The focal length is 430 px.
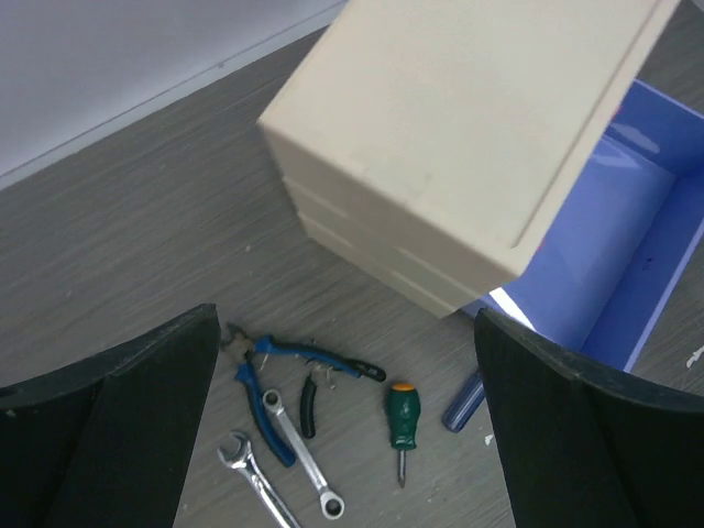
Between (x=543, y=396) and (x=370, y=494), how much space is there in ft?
1.242

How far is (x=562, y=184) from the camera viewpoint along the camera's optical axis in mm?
231

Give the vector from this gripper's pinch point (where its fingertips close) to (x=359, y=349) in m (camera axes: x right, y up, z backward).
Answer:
(0.009, -0.070, -0.301)

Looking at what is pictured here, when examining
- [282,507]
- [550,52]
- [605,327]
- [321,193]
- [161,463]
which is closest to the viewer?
[161,463]

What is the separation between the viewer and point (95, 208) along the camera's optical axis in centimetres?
49.0

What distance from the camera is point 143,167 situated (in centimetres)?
49.9

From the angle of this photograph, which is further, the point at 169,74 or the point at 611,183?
the point at 169,74

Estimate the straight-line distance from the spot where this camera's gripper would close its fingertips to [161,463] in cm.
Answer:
7.1

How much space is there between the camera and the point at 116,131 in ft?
1.675

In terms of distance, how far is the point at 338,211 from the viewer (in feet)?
1.044

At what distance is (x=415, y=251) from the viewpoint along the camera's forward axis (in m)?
0.292

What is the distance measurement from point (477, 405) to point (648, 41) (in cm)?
32.4

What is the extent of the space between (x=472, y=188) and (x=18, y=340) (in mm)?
496

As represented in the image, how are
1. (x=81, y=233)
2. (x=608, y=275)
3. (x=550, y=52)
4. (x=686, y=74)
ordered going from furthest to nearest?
(x=686, y=74)
(x=81, y=233)
(x=608, y=275)
(x=550, y=52)

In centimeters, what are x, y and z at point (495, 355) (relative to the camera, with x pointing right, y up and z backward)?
(4.3, -2.7, -12.9)

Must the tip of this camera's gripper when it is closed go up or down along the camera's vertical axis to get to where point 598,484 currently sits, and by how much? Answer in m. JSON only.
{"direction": "down", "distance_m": 0.022}

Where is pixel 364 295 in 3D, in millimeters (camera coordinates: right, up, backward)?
(13, -32, -463)

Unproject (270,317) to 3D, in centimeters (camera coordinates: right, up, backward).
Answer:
(-8.8, -5.5, -45.9)

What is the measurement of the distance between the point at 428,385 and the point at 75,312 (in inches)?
15.21

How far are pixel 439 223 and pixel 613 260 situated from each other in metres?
0.245

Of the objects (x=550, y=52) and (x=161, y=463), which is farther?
(x=550, y=52)

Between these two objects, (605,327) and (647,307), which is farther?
(605,327)

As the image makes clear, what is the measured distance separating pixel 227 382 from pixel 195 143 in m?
0.277

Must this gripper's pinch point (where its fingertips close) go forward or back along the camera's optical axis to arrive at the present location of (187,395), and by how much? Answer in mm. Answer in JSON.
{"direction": "back", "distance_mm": 30}

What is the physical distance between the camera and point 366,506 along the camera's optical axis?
41.8 cm

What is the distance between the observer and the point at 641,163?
0.402 meters

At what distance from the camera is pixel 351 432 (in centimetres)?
43.3
